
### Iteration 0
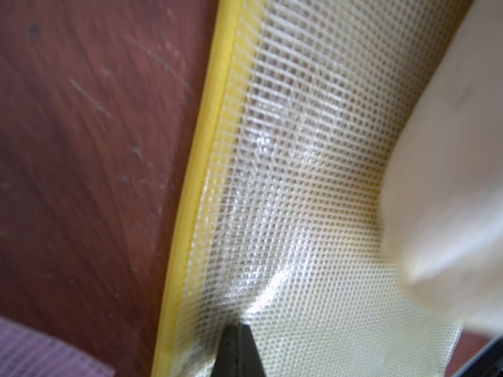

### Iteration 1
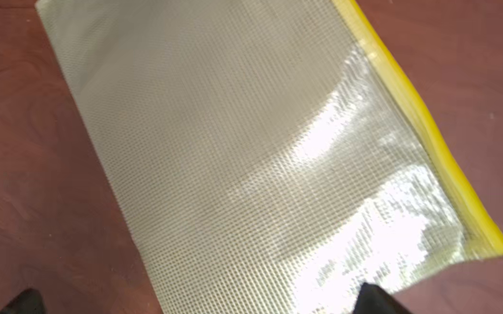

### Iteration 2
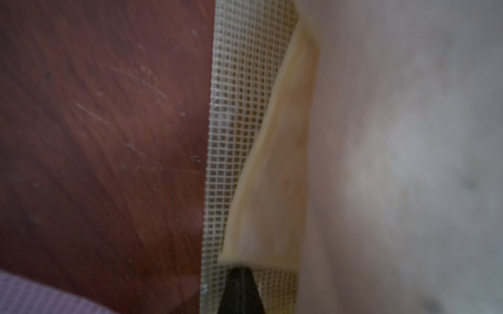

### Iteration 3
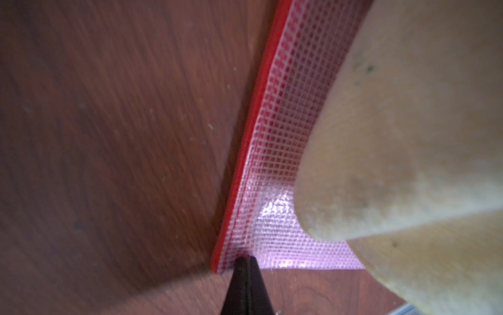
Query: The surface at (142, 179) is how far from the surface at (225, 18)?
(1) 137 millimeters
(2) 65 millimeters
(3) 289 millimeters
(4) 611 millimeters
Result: (2) 65 millimeters
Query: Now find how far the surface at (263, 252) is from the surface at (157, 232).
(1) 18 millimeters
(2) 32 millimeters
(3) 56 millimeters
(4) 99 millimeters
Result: (3) 56 millimeters
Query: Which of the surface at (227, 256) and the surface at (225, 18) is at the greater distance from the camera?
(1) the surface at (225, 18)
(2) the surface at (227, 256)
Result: (2) the surface at (227, 256)
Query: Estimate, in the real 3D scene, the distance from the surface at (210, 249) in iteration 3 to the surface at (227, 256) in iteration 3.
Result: 9 millimeters.
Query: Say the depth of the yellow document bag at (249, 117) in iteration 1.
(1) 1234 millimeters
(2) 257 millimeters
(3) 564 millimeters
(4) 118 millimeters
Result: (2) 257 millimeters
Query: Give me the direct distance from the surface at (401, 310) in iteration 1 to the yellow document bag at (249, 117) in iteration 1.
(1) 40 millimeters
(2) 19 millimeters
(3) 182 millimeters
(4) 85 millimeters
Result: (3) 182 millimeters
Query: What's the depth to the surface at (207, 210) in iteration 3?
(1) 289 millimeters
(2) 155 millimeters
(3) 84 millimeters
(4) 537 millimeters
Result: (3) 84 millimeters
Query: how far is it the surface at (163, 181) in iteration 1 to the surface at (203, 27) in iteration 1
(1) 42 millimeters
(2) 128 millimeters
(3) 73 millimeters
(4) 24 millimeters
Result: (2) 128 millimeters
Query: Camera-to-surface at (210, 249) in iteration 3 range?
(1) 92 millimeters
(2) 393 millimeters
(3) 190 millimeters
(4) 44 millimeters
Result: (1) 92 millimeters
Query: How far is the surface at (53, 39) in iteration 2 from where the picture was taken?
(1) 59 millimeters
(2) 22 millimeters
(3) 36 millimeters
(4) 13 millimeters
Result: (1) 59 millimeters
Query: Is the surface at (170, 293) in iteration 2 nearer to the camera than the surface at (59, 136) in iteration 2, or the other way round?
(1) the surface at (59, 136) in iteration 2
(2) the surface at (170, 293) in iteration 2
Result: (1) the surface at (59, 136) in iteration 2
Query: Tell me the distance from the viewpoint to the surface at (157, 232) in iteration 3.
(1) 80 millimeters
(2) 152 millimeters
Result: (1) 80 millimeters
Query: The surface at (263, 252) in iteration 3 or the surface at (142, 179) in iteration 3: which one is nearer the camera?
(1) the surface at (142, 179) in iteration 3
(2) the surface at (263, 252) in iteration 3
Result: (1) the surface at (142, 179) in iteration 3
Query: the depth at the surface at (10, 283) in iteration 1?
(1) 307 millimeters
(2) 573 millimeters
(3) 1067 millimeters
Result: (1) 307 millimeters
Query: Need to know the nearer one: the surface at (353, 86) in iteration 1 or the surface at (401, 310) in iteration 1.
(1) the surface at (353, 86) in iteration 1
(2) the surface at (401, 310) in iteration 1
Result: (2) the surface at (401, 310) in iteration 1
